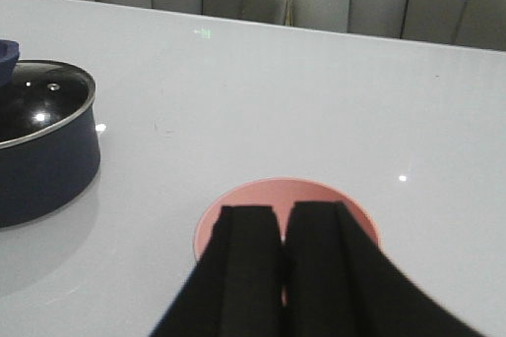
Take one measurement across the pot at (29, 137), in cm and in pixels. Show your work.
Real size ≈ 16.0 cm
Edges: (30, 61), (30, 219)
Apparent size = 219 − 61 = 158 px
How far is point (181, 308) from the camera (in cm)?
7.7
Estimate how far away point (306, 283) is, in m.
0.08
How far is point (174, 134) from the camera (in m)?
0.57
